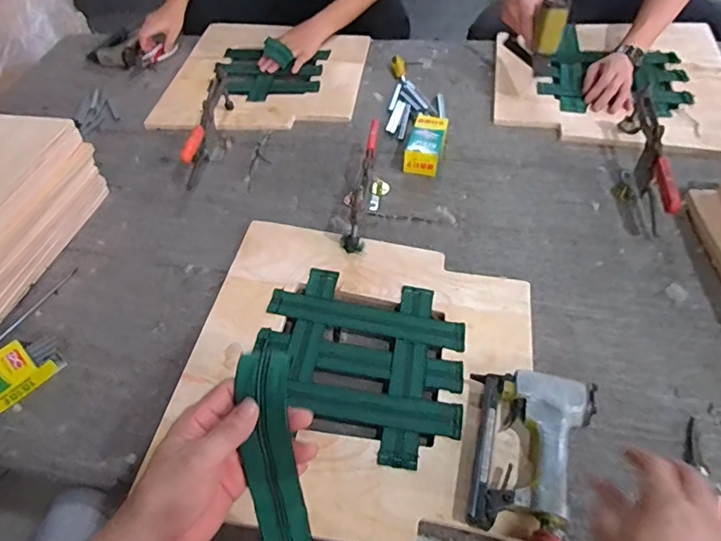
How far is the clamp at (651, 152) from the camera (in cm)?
86.8
